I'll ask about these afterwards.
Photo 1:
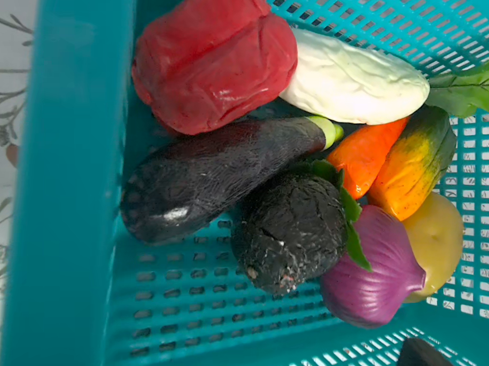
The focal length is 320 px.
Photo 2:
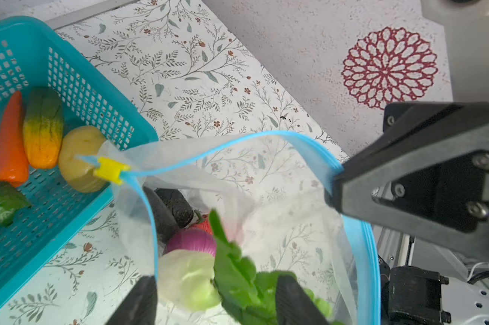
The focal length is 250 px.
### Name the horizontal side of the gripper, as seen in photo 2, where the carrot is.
left

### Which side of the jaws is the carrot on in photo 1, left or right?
right

